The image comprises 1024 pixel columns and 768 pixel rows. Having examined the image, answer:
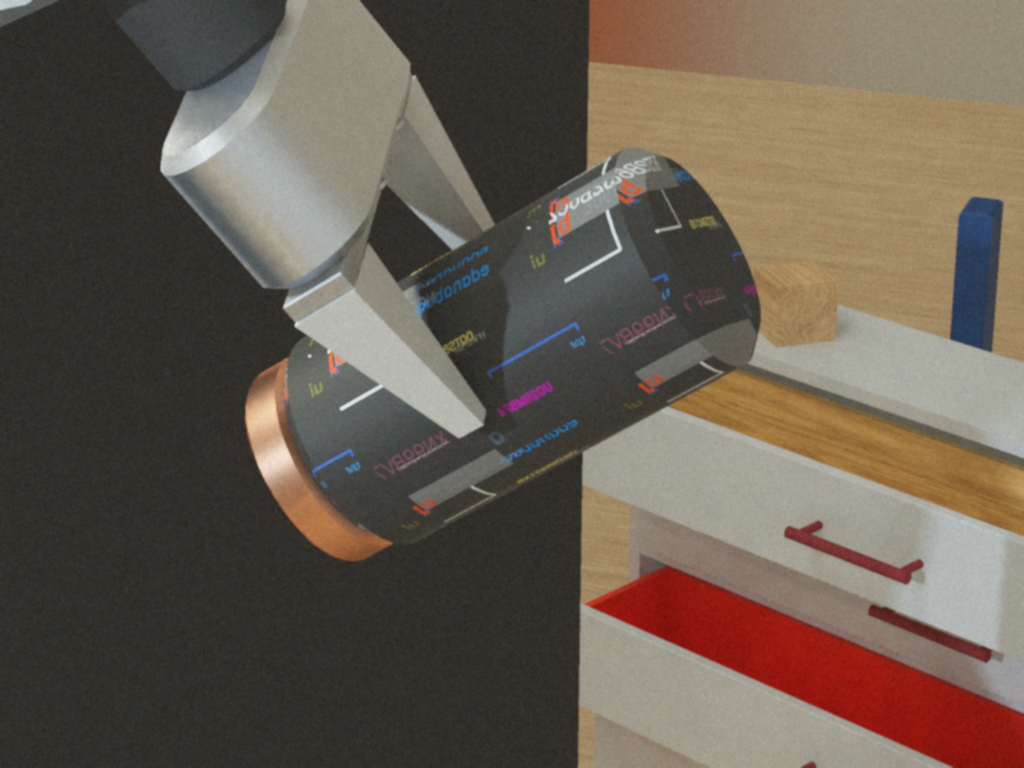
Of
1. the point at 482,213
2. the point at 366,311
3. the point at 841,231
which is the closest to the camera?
the point at 366,311

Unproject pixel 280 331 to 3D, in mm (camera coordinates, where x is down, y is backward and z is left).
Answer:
(-22, -1127, 98)

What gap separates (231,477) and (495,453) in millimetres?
358

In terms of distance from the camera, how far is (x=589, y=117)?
529.2cm

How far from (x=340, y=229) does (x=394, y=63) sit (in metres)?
0.085

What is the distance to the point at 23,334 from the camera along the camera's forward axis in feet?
3.029

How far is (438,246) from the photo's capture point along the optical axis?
1.288 meters

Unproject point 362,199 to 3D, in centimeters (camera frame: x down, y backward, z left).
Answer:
(-4.9, -71.0, 4.0)

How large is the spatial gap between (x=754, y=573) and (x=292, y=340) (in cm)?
141.9

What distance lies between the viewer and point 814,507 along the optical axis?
2.258m

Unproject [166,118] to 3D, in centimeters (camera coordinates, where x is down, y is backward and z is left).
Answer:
(-10.0, -100.2, 13.0)

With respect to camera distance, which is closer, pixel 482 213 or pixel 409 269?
pixel 482 213

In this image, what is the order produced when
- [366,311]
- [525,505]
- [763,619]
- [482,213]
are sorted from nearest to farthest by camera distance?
[366,311]
[482,213]
[525,505]
[763,619]

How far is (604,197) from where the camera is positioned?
736 mm

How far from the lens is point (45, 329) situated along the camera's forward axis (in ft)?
3.075

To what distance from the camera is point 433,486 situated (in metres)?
0.770

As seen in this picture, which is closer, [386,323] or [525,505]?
[386,323]

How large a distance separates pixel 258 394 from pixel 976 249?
2105 mm

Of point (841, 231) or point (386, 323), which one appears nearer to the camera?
point (386, 323)

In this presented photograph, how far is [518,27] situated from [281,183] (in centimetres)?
67.4

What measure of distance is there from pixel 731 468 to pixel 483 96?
3.413 feet

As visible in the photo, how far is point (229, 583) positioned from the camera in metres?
1.113

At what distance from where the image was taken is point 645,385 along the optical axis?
2.442ft
